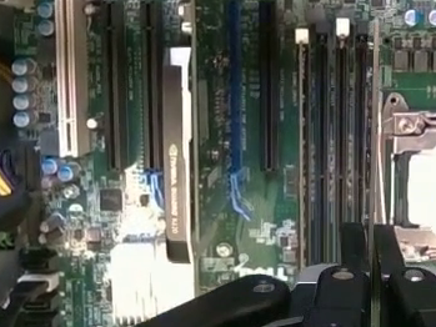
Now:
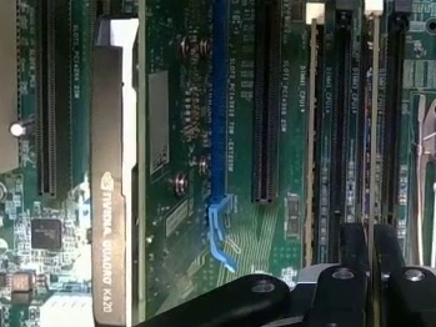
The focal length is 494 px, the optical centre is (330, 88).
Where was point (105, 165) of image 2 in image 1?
[172, 140]
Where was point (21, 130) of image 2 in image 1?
[95, 124]
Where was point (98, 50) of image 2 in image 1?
[165, 68]
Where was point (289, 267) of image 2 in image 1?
[288, 219]
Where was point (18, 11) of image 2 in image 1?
[87, 39]
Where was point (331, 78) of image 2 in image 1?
[315, 80]
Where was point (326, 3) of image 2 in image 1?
[309, 28]
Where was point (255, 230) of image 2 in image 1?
[263, 192]
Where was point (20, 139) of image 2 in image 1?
[92, 130]
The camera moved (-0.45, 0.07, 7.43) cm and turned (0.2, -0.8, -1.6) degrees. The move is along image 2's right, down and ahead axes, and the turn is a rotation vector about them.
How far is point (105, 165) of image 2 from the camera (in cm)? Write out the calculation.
In image 1: (172, 140)
Lens distortion: small
Without the rotation = (172, 140) rotated by (-0.2, 0.8, 1.6) degrees = (178, 137)
Shift in x = 178 - 105 = 73 px
Pixels from centre = 178 - 330 = -152 px
Depth = (focal length * move right - pixels from centre * move ahead) / shift = (494 * (-0.45) - (-152) * 7.43) / 73 = (-222.3 - (-1129.36)) / 73 = 907.06 / 73 = 12.4 cm
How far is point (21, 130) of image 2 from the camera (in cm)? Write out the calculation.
In image 1: (95, 124)
Lens distortion: small
Without the rotation = (95, 124) rotated by (-0.2, 0.8, 1.6) degrees = (102, 119)
Shift in x = 102 - 21 = 81 px
Pixels from centre = 102 - 330 = -228 px
Depth = (focal length * move right - pixels from centre * move ahead) / shift = (494 * (-0.45) - (-228) * 7.43) / 81 = (-222.3 - (-1694.04)) / 81 = 1471.74 / 81 = 18.2 cm
